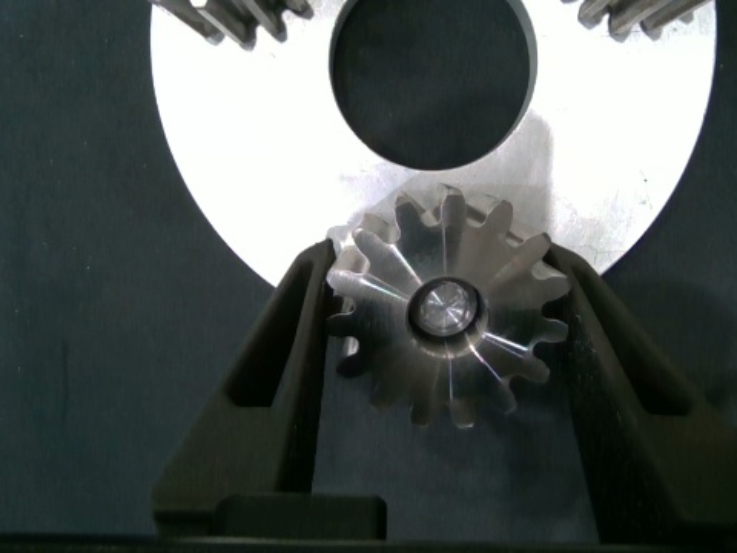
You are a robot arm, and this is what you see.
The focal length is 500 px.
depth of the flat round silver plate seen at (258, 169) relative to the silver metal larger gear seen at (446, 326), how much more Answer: about 25 mm
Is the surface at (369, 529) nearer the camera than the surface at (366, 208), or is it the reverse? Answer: the surface at (369, 529)
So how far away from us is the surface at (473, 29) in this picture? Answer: about 124 mm
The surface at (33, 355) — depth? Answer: about 148 mm
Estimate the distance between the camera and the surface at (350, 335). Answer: about 103 mm
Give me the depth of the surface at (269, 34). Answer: about 120 mm
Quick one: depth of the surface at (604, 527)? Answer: about 86 mm
